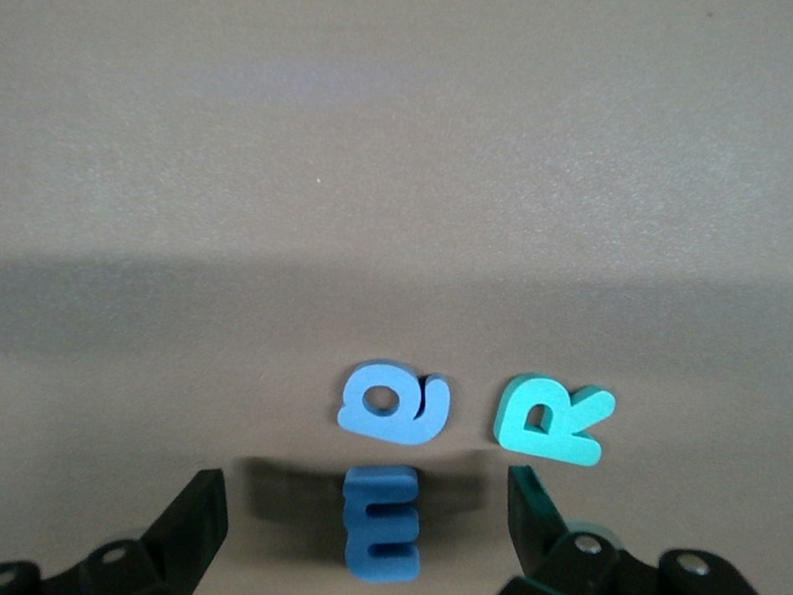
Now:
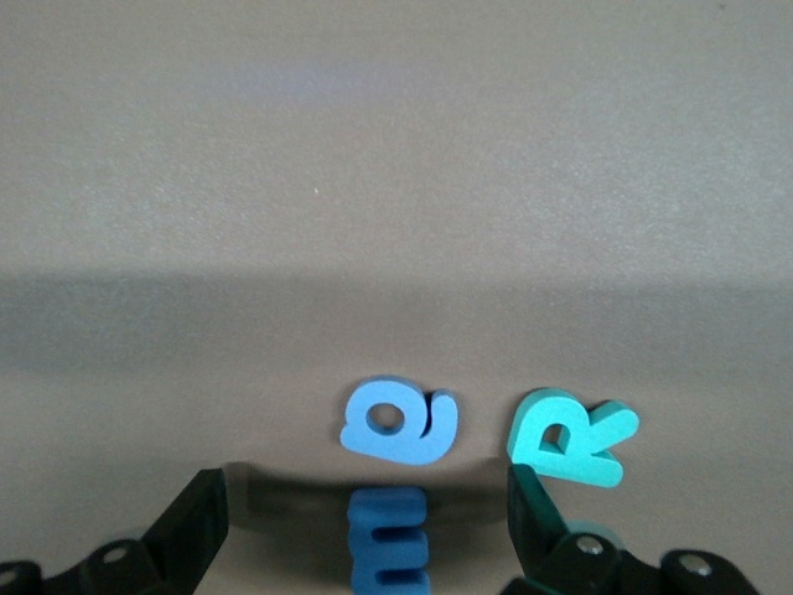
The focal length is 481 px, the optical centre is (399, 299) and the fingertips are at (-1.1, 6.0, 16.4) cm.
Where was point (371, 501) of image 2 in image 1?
[365, 479]
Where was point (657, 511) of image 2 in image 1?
[632, 490]
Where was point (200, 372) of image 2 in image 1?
[202, 353]
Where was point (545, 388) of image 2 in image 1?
[532, 373]
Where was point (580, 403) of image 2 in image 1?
[562, 385]
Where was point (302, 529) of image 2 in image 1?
[299, 507]
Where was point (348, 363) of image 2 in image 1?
[346, 347]
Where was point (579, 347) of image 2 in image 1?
[565, 336]
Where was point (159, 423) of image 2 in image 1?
[161, 402]
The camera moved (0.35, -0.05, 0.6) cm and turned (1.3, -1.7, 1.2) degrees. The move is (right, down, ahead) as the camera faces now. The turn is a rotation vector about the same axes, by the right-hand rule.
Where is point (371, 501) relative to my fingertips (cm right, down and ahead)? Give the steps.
Match in image 1: (365, 479)
Lens distortion: small
Without the rotation = (365, 479) rotated by (-1.3, 1.7, -1.2) degrees = (383, 492)
Disparity in x = 383 − 371 = 12 px
Pixels from centre = 383 − 399 = -16 px
Depth = (focal length × move right − pixels from centre × move ahead) ÷ disparity = (481 × 0.35 − (-16) × 0.6) ÷ 12 = (168.35 − (-9.6)) ÷ 12 = 177.95 ÷ 12 = 14.8 cm
Right of the camera = (x − centre x) × depth ÷ focal length = (371 − 399) × 14.8 ÷ 481 = -0.9 cm
Down from the camera = (y − centre y) × depth ÷ focal length = (501 − 299) × 14.8 ÷ 481 = 6.2 cm
From the fingertips = (right, down, depth) − fingertips = (-0.9, 6.2, 14.8) − (-1.1, 6.0, 16.4) = (0.2, 0.2, -1.6) cm
If I closed now, would that point be between the fingertips? yes
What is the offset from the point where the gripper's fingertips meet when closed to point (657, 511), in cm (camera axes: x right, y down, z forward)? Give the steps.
Match in image 1: (632, 490)
Lens distortion: small
Without the rotation = (632, 490) rotated by (-1.3, 1.7, -1.2) degrees = (656, 501)
Disparity in y = 501 − 511 = -10 px
Pixels from centre = 501 − 299 = 202 px
Depth = (focal length × move down − pixels from centre × move ahead) ÷ disparity = (481 × (-0.05) − 202 × 0.6) ÷ (-10) = (-24.05 − 121.2) ÷ (-10) = -145.25 ÷ (-10) = 14.5 cm
Right of the camera ≈ 7.9 cm
Down from the camera ≈ 6.5 cm
From the fingertips = (right, down, depth) − fingertips = (7.9, 6.5, 14.5) − (-1.1, 6.0, 16.4) = (9.0, 0.5, -1.9) cm
If I closed now, would that point be between the fingertips? no
